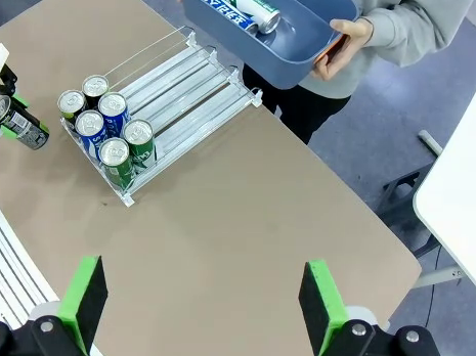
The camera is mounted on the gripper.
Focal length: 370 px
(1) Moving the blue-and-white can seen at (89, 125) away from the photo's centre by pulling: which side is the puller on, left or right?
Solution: Left
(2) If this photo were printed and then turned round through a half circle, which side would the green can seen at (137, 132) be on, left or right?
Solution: Right
